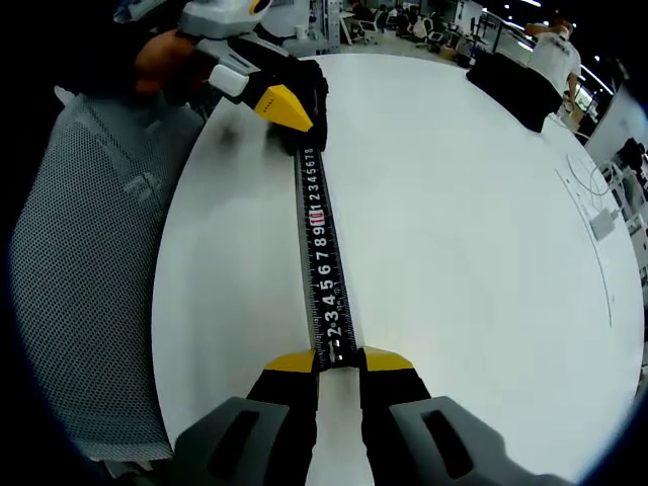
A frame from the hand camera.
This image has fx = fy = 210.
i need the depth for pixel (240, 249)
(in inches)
6.2 in.
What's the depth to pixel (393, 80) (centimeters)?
Its depth is about 28.5 cm.
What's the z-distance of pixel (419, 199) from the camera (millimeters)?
Its depth is about 171 mm.
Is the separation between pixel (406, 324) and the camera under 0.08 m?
no
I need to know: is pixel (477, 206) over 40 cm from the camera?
no
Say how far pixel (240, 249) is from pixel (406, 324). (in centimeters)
About 13.4 cm.
